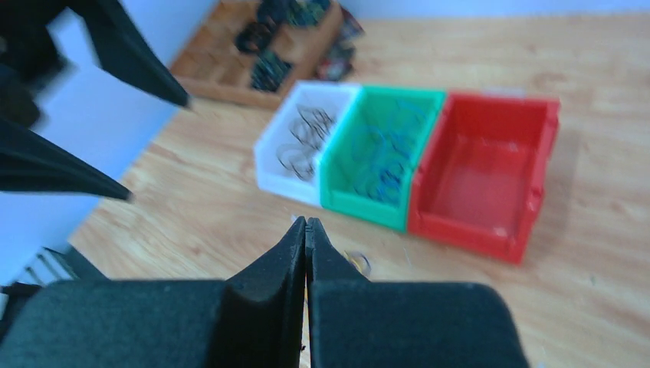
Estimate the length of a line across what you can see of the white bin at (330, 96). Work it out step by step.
Actual size ~ 19.0 cm
Opposite edges: (281, 195), (320, 81)
Size in pixels = sqrt((320 - 281)**2 + (195 - 81)**2) = 120 px
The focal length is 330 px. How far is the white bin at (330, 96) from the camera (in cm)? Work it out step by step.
Distance from the camera = focal length * actual size / size in pixels = 330 * 19.0 / 120 = 52.2 cm
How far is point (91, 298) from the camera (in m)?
0.032
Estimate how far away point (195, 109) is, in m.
0.779
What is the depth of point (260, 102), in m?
0.648
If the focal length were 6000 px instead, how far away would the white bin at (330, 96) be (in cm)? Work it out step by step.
Distance from the camera = focal length * actual size / size in pixels = 6000 * 19.0 / 120 = 950.0 cm
